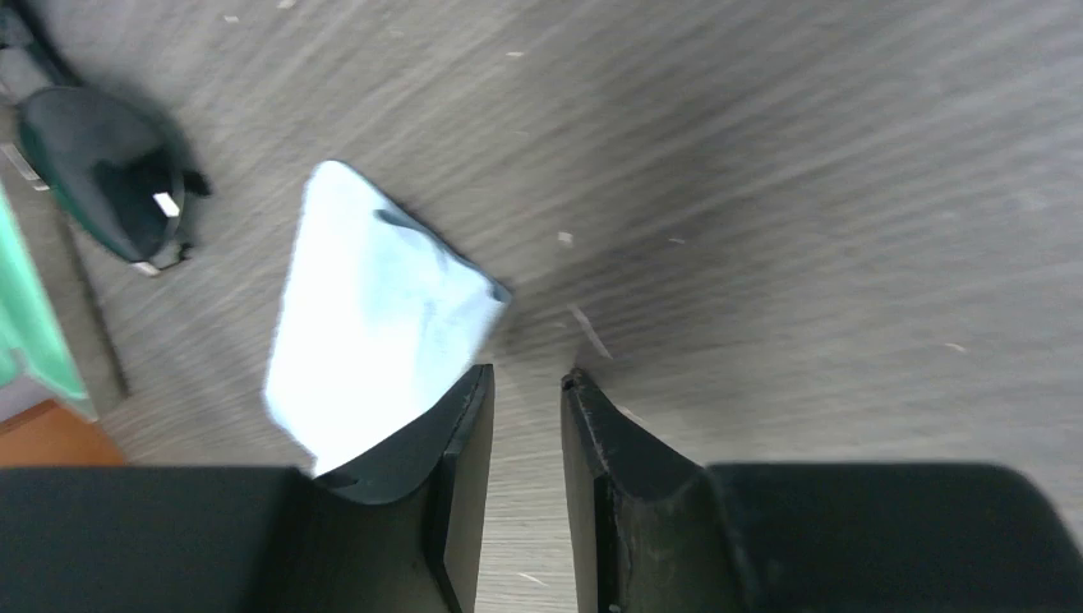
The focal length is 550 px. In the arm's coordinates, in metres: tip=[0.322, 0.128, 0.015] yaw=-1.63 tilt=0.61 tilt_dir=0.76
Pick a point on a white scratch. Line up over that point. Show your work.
White scratch: at (576, 313)
Going straight down, the gripper lands at: (533, 369)
Error right in the picture: about 0.013 m
Error up in the picture: about 0.021 m
Picture right, in the arm's axes = (cos(yaw), sin(yaw)) = (cos(-1.63), sin(-1.63)) = (-0.059, -0.998)
Picture up, in the arm's axes = (-sin(yaw), cos(yaw)) = (0.998, -0.059)
Move = error right * picture right + error up * picture up = 0.013 * (-0.059, -0.998) + 0.021 * (0.998, -0.059) = (0.020, -0.014) m
New position = tip + move = (0.322, 0.128) + (0.020, -0.014) = (0.342, 0.114) m
Distance to move = sqrt(0.020^2 + (-0.014)^2) = 0.024 m
Lined up before the move (within 0.02 m)? 0.024 >= 0.02, so no
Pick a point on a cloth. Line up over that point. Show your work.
Cloth: at (392, 307)
Going straight down, the gripper lands at: (533, 369)
Error right in the picture: about -0.047 m
Error up in the picture: about 0.010 m
Picture right, in the arm's axes = (cos(yaw), sin(yaw)) = (cos(-1.63), sin(-1.63)) = (-0.059, -0.998)
Picture up, in the arm's axes = (-sin(yaw), cos(yaw)) = (0.998, -0.059)
Move = error right * picture right + error up * picture up = -0.047 * (-0.059, -0.998) + 0.010 * (0.998, -0.059) = (0.013, 0.046) m
New position = tip + move = (0.322, 0.128) + (0.013, 0.046) = (0.335, 0.174) m
Distance to move = sqrt(0.013^2 + 0.046^2) = 0.048 m
Lined up before the move (within 0.02 m)? 0.048 >= 0.02, so no
